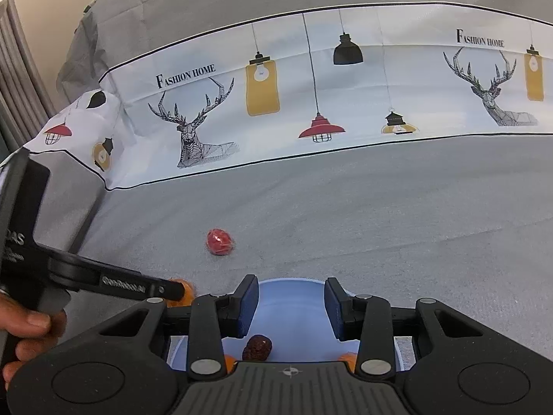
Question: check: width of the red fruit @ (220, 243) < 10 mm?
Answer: no

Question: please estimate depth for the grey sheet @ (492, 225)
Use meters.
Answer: Close to 0.291 m.

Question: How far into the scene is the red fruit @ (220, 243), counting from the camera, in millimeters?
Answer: Close to 337 mm.

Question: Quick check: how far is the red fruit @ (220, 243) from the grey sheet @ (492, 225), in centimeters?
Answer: Somewhere around 33.3 cm.

